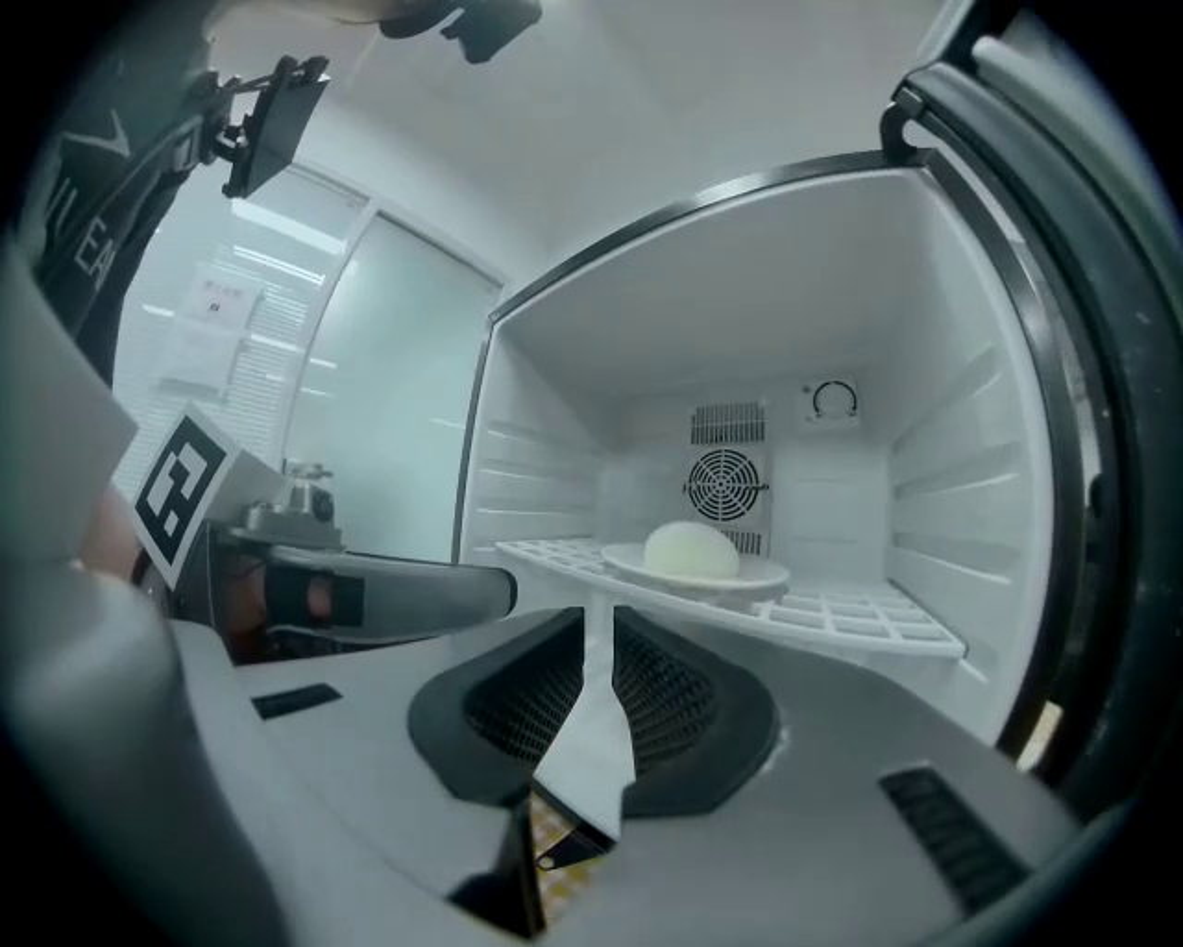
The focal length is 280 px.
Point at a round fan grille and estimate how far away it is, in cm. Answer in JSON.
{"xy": [723, 487], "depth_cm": 29.5}
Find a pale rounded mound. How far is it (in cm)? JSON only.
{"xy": [692, 546], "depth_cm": 19.3}
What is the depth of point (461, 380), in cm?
142.2
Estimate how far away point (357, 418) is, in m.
1.02
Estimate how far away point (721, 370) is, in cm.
29.7
